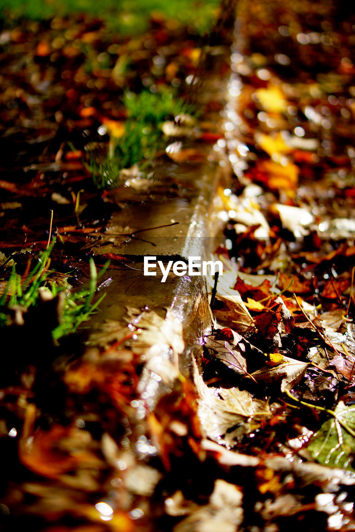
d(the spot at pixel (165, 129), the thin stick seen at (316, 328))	495mm
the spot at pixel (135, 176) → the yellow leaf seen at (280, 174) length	382mm
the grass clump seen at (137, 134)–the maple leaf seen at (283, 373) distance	476mm
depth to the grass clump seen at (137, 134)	682mm
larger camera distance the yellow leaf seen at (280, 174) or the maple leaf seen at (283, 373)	the yellow leaf
